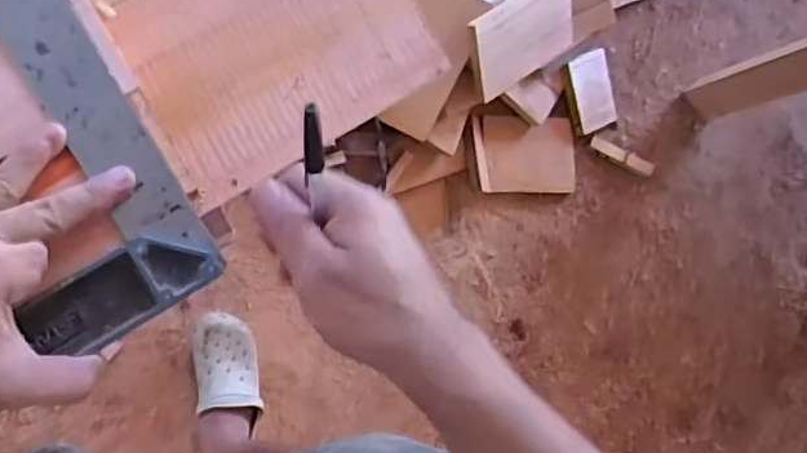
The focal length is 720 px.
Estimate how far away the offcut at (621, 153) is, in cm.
142.8
